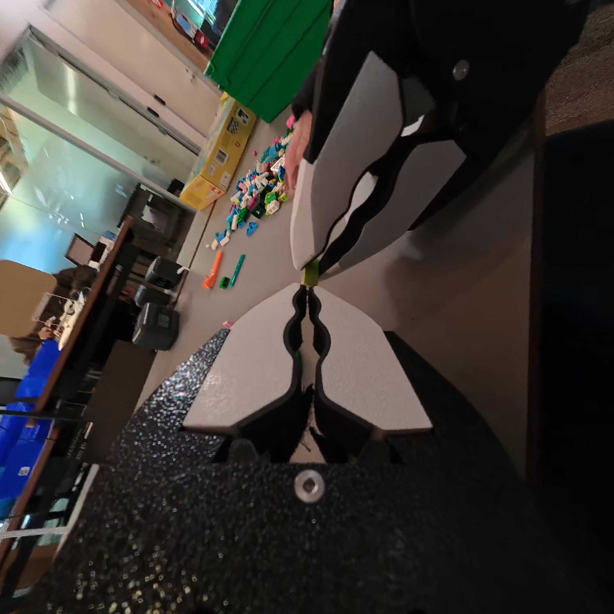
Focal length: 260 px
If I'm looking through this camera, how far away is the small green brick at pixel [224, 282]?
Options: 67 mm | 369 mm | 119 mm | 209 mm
369 mm

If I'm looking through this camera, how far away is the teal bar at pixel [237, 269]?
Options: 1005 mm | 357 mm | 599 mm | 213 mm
357 mm

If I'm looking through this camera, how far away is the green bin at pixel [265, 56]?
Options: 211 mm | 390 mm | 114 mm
390 mm

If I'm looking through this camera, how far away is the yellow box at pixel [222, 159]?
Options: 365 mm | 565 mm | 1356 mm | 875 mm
565 mm

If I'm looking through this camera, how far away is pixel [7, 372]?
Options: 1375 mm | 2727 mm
2727 mm

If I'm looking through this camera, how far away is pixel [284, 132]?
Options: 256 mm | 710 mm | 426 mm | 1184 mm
426 mm

